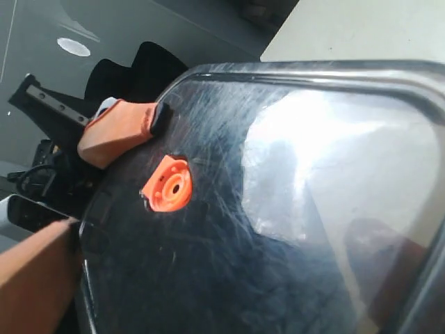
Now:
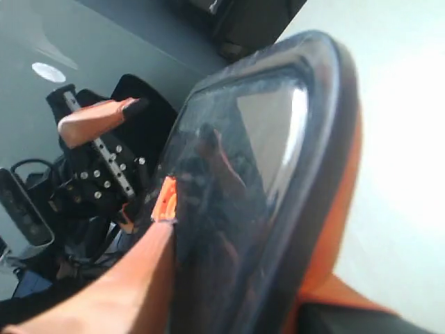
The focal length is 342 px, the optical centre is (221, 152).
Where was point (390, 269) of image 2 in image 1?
out of view
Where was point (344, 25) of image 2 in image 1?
out of view
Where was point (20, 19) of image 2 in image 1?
out of view
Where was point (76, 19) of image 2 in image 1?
out of view
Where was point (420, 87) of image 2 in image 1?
out of view
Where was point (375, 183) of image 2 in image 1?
out of view
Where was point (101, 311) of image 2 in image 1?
on the gripper
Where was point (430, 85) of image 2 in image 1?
out of view
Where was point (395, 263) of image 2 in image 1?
out of view
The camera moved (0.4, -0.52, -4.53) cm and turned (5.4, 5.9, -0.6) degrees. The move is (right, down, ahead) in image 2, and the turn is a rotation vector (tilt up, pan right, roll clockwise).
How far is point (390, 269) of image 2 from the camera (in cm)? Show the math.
In image 1: out of view, so can't triangulate
Depth by eye ≈ 33.5 cm
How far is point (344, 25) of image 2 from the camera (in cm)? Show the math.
In image 1: out of view, so can't triangulate
Depth by eye ≈ 57.2 cm
